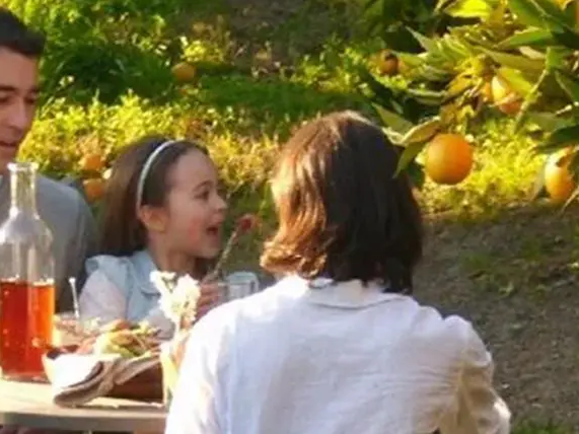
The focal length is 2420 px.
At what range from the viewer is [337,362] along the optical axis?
325 cm

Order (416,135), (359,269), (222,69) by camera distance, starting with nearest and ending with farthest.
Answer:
(359,269) → (416,135) → (222,69)

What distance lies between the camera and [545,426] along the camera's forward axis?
20.5 ft

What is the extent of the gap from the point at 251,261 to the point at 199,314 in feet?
11.9

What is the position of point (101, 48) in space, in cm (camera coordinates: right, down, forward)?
(-70, -63, 906)

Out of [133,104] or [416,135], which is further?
[133,104]

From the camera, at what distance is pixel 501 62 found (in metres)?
3.87

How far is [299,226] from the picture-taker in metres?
3.34

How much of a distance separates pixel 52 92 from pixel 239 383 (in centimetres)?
564

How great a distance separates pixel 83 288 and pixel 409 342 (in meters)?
1.22

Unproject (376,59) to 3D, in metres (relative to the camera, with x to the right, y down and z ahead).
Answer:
(0.30, -0.53, 8.25)

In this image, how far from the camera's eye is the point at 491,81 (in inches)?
161

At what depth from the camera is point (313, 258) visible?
3288 millimetres

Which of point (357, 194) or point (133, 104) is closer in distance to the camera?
point (357, 194)

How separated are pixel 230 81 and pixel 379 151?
19.1 feet

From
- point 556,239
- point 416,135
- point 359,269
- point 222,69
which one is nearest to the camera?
point 359,269

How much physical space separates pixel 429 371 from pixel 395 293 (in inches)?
4.9

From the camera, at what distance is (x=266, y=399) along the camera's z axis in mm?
3258

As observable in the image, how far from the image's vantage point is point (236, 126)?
8.52 metres

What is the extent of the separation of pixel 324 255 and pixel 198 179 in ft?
4.22

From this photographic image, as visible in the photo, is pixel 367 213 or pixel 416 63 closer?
pixel 367 213

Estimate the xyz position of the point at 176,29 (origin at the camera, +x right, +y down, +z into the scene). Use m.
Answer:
(-0.46, -0.76, 9.83)

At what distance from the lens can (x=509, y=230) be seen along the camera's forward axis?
300 inches
